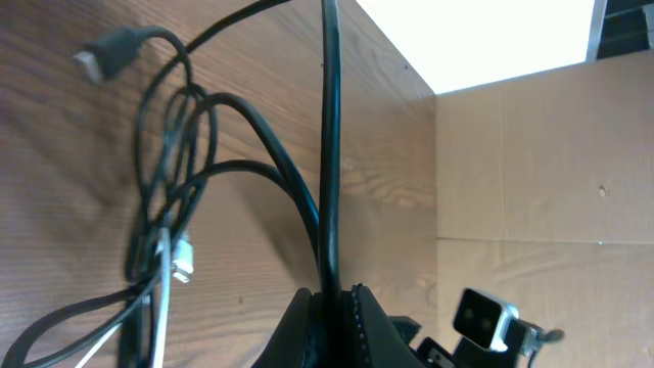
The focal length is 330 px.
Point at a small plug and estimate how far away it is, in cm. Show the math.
Position in the image: (105, 55)
Edge pixels: (85, 71), (136, 34)
Span in pixels = √((136 - 85)² + (71 - 34)²) = 63 px
True span ≈ 5.1 cm
Depth = focal length · true span / span in pixels = 330 · 5.1 / 63 = 26.7 cm
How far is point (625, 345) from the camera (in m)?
0.662
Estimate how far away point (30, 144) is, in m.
0.214
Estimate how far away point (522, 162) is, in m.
0.813
